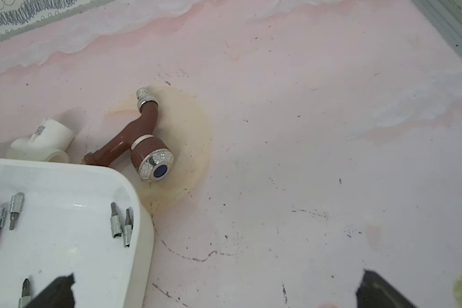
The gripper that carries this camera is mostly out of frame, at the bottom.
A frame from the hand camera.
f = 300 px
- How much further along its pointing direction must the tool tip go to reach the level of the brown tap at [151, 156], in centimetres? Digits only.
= 18.0
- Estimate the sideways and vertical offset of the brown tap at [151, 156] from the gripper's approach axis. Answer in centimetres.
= left by 6.0, down by 7.2
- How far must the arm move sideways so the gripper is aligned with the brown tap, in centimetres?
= left by 6.0
